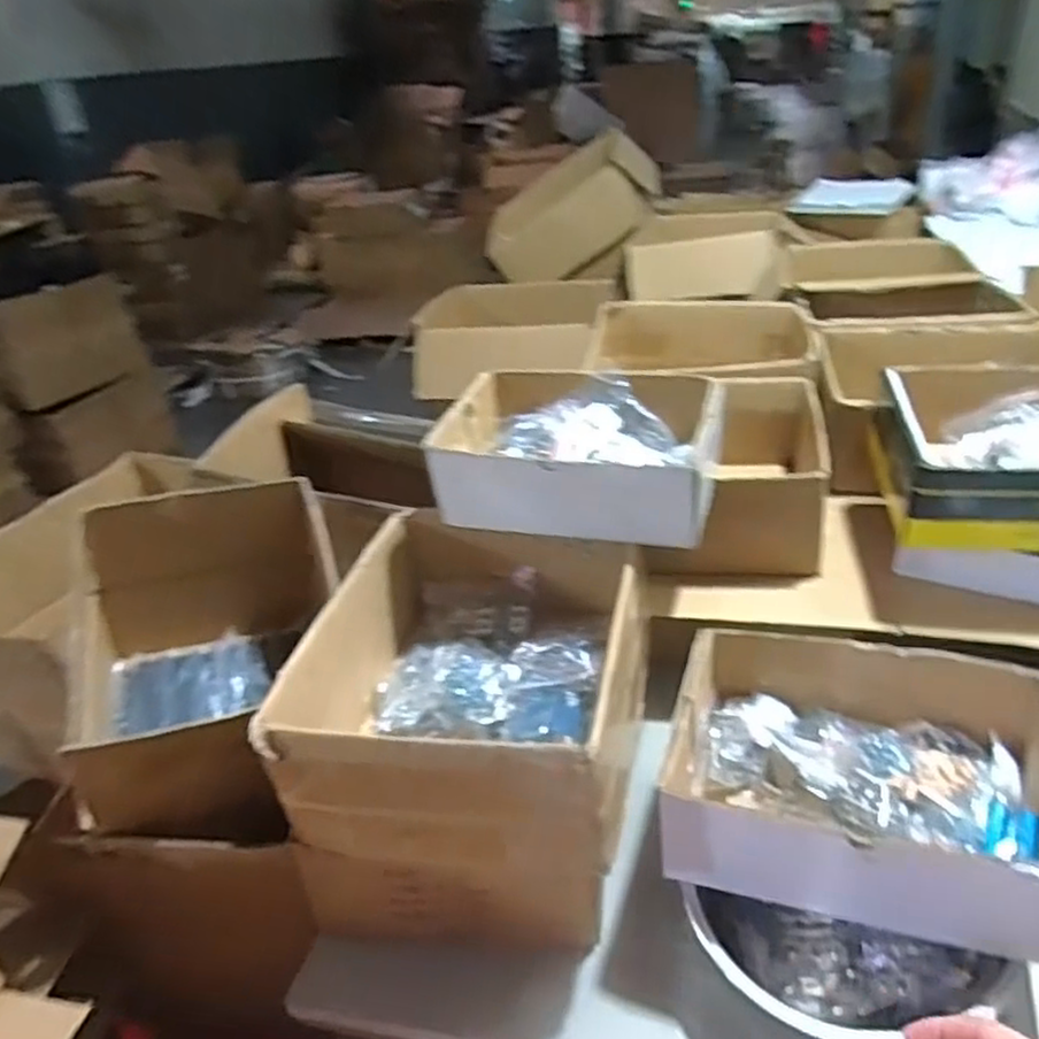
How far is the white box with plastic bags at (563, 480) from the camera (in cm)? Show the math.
Opposite edges: (424, 454), (716, 463)
True size ~ 29.0 cm
Size in the image = sqrt((716 - 424)**2 + (463 - 454)**2) = 292 px
Focal length ~ 800 px
Distance from the camera = focal length * true size / size in the image = 800 * 29.0 / 292 = 79.5 cm
